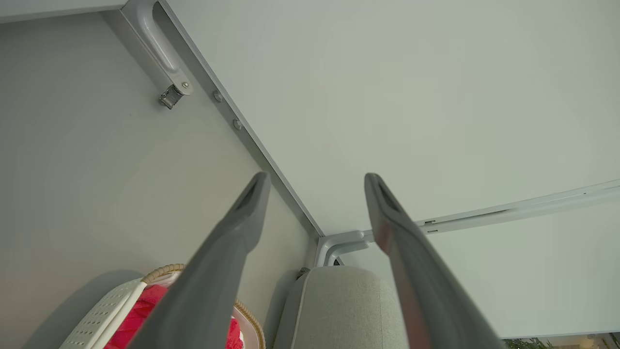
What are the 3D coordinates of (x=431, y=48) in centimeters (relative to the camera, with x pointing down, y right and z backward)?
(-27.5, 27.5, -54.0)

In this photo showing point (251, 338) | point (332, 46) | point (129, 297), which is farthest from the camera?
point (332, 46)

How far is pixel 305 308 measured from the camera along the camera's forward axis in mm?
624

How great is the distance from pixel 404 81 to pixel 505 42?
21.5cm

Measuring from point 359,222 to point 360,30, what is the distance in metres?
0.633

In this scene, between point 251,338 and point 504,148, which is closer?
point 251,338

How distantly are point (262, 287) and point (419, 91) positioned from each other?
68.8 centimetres

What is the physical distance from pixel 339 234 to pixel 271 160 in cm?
40.5

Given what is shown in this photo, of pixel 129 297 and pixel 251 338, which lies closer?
pixel 129 297

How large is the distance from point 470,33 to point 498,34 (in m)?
0.053

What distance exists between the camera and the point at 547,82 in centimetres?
50.6

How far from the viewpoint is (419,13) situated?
50.4cm

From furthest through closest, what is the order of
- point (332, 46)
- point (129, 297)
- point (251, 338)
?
point (332, 46) > point (251, 338) > point (129, 297)

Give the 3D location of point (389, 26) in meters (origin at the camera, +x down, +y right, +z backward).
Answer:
(-0.324, 0.177, -0.537)

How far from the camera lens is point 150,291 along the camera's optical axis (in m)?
0.302

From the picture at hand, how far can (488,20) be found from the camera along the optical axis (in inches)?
18.60

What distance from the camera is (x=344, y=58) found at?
1.978 feet

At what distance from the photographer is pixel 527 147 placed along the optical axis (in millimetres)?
612

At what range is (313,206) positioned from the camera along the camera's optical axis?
90.6 cm

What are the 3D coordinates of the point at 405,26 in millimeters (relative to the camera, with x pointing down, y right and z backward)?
(-319, 210, -528)

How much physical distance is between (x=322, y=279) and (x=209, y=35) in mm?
740

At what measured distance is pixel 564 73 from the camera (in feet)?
1.589
